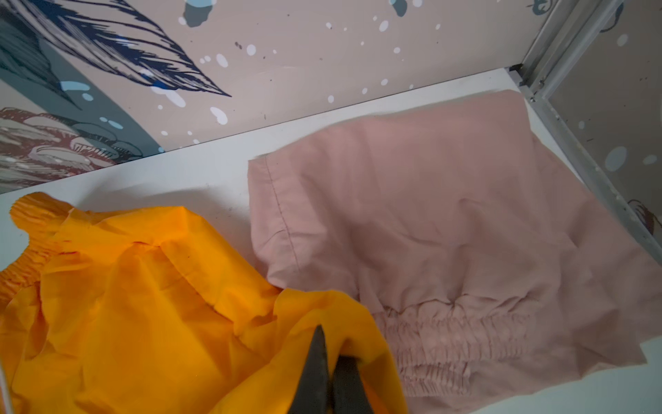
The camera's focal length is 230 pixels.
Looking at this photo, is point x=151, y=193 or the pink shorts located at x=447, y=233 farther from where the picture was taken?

point x=151, y=193

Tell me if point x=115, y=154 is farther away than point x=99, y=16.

yep

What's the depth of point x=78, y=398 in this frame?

0.207 metres

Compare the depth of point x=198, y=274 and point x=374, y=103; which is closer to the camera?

point x=198, y=274

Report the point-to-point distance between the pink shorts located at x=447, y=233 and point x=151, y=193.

0.378 metres

